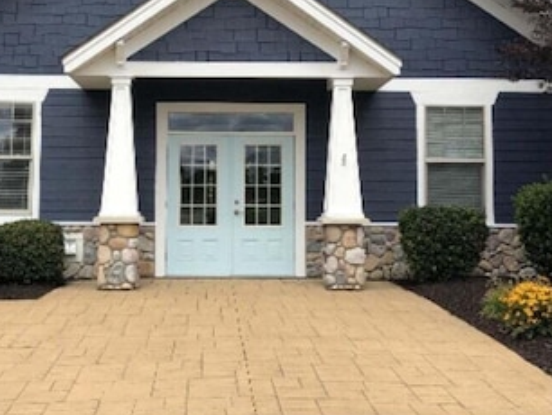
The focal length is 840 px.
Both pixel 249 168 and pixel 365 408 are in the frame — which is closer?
pixel 365 408

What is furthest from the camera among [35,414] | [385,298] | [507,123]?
[507,123]

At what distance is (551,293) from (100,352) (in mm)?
4372

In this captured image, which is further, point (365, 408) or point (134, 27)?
point (134, 27)

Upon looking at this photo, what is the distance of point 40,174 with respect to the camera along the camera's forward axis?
1253cm

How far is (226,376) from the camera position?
22.3 ft

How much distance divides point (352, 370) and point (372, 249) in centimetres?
594

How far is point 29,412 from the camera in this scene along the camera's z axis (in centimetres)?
584

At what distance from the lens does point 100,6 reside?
12684 mm

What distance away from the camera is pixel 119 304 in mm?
10327

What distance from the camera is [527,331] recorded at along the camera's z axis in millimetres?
8307

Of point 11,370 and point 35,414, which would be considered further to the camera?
point 11,370

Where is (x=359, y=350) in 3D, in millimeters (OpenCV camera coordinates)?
(761, 1303, 7842)

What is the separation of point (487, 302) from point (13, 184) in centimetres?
725

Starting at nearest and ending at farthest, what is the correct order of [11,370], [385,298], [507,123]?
[11,370], [385,298], [507,123]

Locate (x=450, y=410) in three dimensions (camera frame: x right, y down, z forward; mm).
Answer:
(1201, 1397, 6004)

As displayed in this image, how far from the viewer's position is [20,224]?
11755mm

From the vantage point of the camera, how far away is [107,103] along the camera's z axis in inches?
497

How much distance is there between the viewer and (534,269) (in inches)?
485

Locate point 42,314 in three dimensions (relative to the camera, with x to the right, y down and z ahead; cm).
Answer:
(-268, 123, 960)

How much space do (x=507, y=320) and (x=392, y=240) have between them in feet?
15.0

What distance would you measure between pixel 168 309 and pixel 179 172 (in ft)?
10.9

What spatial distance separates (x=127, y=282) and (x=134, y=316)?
6.53 feet
